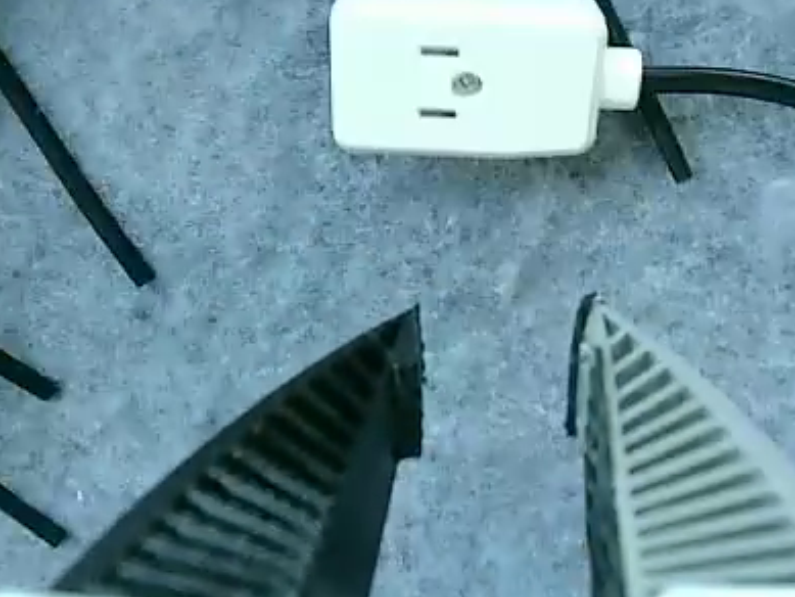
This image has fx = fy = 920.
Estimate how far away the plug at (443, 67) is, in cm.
16.1
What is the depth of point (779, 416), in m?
0.194
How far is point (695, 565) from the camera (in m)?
0.083
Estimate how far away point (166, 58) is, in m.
0.197
